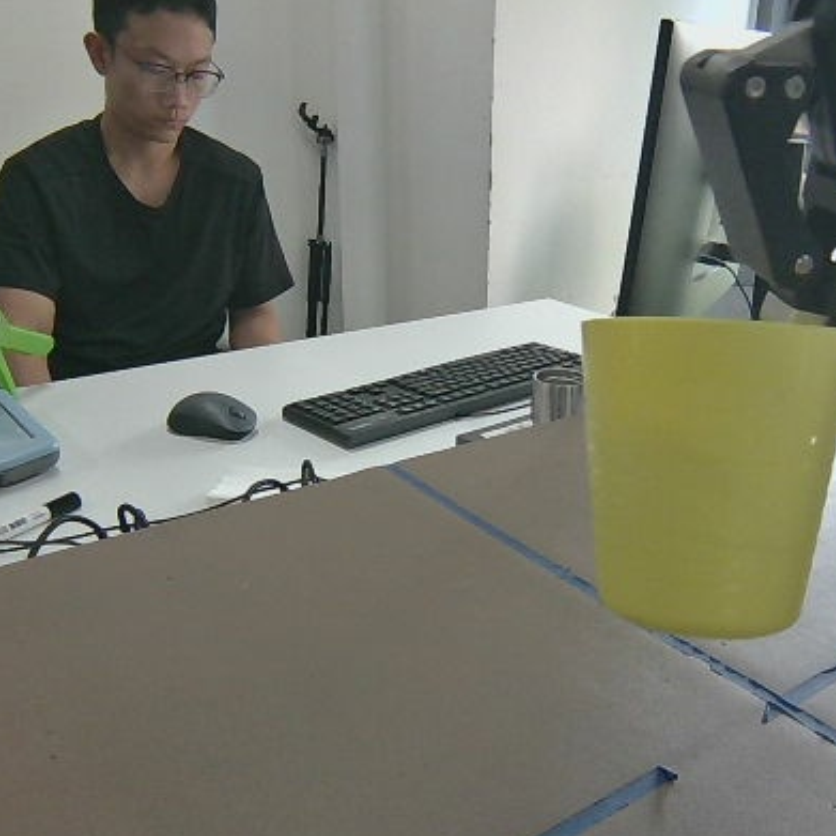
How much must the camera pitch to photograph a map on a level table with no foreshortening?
around 70 degrees
